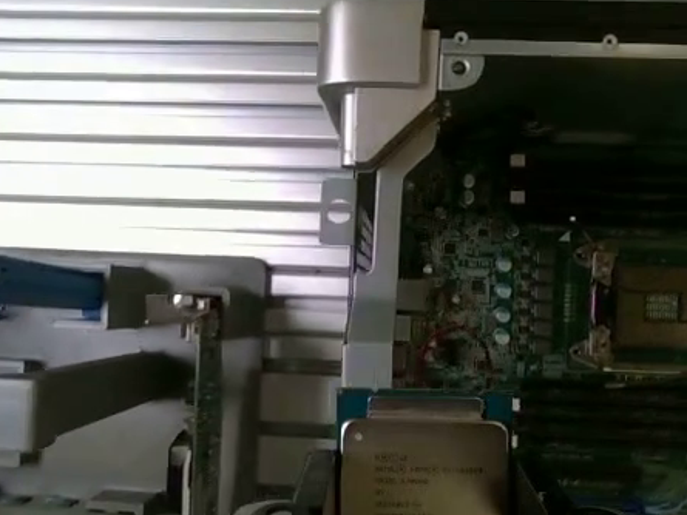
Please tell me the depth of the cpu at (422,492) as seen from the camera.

Roughly 132 millimeters

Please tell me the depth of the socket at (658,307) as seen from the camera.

Roughly 334 millimeters

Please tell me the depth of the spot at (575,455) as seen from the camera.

Roughly 335 millimeters

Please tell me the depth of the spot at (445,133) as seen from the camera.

Roughly 341 millimeters

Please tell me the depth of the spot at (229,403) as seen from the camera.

Roughly 378 millimeters

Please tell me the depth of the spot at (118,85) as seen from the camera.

Roughly 405 millimeters

